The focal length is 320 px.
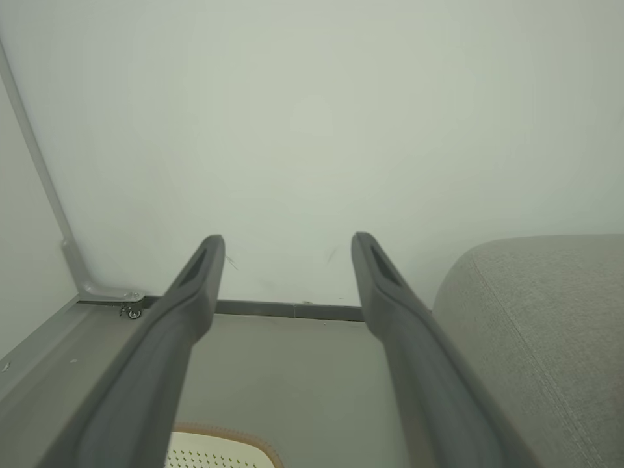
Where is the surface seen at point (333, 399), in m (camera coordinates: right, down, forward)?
(0.046, 0.357, 0.679)

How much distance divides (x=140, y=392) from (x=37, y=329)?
40.31 inches

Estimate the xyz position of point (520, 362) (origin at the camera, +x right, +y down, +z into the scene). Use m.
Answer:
(0.212, 0.132, 0.342)

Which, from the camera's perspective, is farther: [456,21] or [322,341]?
[322,341]

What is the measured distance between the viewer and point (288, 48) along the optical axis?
0.64 m

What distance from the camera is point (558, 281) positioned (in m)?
0.40

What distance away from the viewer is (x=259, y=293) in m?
0.90

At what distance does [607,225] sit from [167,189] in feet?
3.17

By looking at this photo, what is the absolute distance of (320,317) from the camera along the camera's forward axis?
90.2 centimetres

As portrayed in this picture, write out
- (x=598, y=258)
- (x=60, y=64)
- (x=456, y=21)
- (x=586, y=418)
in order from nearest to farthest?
(x=586, y=418), (x=598, y=258), (x=456, y=21), (x=60, y=64)

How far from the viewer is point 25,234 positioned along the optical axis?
75.5cm

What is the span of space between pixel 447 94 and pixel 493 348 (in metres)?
0.46

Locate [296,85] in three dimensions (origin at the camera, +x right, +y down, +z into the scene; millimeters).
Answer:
(-34, -294, 661)

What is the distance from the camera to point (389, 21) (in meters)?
0.60

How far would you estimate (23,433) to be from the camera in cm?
58.8

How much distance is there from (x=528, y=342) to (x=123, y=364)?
40.1 cm

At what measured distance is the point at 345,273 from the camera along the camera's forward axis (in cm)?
83.2

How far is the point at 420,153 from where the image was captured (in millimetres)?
686

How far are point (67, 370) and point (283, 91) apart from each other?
0.88 meters

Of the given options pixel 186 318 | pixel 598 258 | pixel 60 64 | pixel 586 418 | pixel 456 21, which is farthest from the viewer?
pixel 60 64

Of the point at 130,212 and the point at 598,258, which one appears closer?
the point at 598,258

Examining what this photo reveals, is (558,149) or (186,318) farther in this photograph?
(558,149)

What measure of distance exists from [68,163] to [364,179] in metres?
0.78
